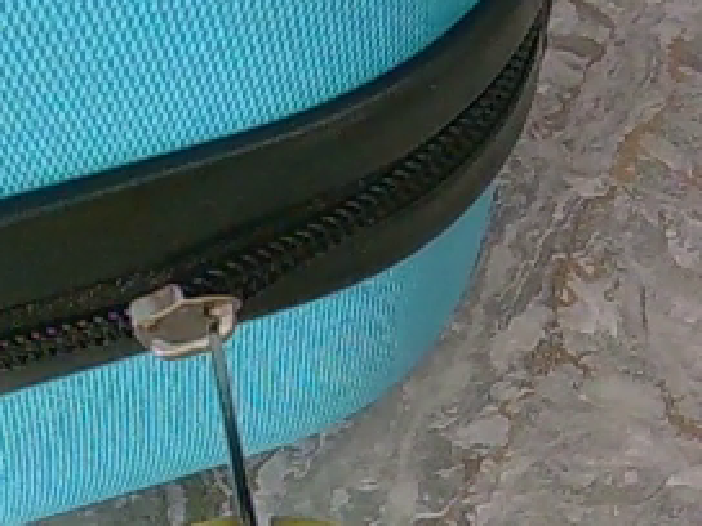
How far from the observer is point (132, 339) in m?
0.12

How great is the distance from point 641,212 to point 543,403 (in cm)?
5.1

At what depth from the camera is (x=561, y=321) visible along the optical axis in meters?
0.22

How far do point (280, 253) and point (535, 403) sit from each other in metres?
0.11

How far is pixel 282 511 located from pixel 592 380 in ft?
0.23

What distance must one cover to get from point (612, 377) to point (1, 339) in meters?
0.14

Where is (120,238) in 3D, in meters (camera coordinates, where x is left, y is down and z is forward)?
(0.025, -0.003, 0.109)

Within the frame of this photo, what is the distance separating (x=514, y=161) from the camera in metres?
0.24

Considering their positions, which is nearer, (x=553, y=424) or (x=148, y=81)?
(x=148, y=81)

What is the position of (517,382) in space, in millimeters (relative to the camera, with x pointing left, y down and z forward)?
(-34, 25, 215)

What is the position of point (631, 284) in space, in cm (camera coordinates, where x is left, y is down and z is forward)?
(-6.0, 0.4, 22.4)

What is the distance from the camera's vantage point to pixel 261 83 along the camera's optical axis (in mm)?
103

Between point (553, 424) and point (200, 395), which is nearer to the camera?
point (200, 395)

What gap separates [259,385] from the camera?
0.15 metres

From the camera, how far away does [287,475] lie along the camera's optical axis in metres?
0.21

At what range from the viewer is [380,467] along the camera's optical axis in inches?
8.23

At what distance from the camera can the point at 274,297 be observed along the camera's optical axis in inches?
4.95

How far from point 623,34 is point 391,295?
0.471ft

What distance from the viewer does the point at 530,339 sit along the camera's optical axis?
0.22m

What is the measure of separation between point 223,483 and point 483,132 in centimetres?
11.2

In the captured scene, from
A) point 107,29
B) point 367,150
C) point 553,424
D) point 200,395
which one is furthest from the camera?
point 553,424

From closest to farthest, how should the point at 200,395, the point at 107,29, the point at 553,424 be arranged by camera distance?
the point at 107,29 → the point at 200,395 → the point at 553,424
